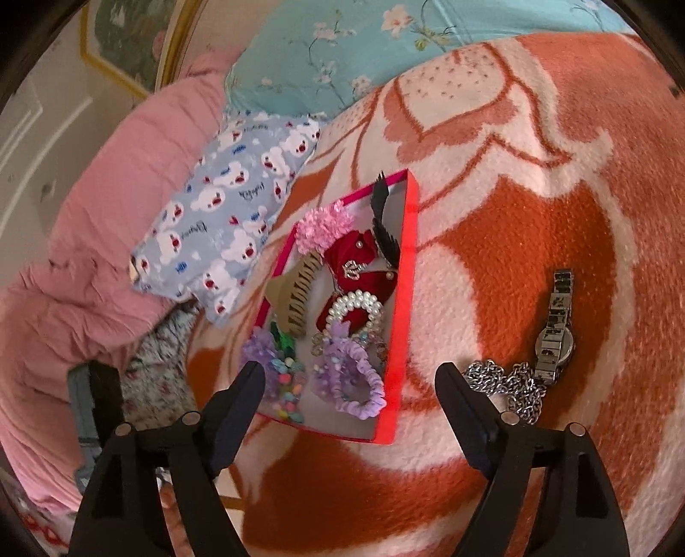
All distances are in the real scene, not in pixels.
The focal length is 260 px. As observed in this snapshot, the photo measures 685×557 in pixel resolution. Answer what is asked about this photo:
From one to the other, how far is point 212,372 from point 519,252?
1.635 feet

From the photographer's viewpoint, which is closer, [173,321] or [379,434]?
[379,434]

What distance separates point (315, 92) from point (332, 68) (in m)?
0.092

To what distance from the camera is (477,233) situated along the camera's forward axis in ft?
0.688

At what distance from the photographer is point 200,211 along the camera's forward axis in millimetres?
457

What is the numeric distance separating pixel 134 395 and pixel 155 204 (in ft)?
1.711

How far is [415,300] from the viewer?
0.222 meters

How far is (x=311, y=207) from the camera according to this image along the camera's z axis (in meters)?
0.471

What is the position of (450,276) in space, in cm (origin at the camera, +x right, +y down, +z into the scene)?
(8.6, -1.5, 21.0)

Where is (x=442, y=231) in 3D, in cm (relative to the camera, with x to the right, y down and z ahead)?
(9.0, -6.0, 23.8)

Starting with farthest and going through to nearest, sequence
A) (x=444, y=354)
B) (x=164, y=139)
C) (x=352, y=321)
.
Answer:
(x=164, y=139) > (x=352, y=321) > (x=444, y=354)

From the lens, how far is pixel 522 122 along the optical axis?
0.217 meters

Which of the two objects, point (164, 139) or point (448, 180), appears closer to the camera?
point (448, 180)

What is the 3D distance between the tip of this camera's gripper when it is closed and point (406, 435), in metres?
0.084

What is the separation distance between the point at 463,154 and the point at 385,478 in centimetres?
33.6

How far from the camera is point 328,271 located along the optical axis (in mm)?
323

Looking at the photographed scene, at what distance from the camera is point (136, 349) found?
0.525 meters

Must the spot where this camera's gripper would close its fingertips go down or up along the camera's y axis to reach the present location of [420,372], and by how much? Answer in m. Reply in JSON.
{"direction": "down", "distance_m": 0.022}

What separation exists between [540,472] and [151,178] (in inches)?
30.75

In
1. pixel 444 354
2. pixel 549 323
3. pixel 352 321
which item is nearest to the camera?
pixel 549 323

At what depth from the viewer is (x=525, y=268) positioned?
0.564 feet

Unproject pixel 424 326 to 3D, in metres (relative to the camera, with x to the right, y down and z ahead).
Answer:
(0.061, 0.026, 0.205)

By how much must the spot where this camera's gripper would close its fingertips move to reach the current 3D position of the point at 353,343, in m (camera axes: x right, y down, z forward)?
(0.003, -0.002, 0.054)

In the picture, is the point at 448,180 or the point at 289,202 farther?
the point at 289,202

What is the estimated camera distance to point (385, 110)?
0.402 m

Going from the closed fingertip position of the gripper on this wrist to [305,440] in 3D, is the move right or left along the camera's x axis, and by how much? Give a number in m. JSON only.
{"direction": "left", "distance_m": 0.040}

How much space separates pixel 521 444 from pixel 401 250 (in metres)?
0.182
